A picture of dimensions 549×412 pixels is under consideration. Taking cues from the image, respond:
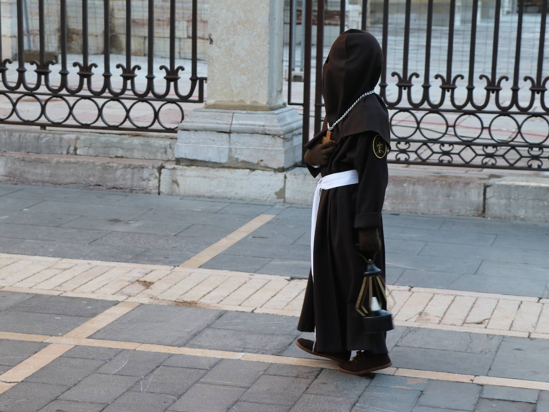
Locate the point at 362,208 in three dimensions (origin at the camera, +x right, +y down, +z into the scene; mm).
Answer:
(398, 13, 7894)

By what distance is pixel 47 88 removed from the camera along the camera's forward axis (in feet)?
54.7

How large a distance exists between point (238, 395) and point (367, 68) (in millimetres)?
1569

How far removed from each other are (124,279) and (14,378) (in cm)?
316

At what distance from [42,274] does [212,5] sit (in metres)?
4.71

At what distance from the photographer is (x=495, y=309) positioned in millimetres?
10164

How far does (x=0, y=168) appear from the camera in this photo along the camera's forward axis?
54.9 ft

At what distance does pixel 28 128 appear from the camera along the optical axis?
1750 cm

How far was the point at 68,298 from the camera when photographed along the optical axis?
10.4 metres

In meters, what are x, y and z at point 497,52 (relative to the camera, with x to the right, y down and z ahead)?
(1.87, -1.29, 14.71)

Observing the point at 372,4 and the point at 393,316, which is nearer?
the point at 393,316

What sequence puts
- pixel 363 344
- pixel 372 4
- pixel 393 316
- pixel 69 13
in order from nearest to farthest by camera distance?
pixel 363 344 → pixel 393 316 → pixel 69 13 → pixel 372 4

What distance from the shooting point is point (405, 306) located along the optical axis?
10.2 meters

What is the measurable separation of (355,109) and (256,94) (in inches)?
297

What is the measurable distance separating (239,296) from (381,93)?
5.16 m

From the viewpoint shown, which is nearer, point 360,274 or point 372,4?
point 360,274

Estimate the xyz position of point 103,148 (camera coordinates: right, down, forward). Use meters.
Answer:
(-1.62, -0.54, 16.56)

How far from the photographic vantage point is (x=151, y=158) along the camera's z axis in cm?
1650

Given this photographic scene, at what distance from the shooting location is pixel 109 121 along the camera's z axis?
20.1m

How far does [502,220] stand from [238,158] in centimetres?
248

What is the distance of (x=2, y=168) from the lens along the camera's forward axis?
16.7 meters

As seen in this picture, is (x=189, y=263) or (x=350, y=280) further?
(x=189, y=263)

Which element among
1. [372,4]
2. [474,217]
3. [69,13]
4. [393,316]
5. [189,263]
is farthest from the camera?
[372,4]
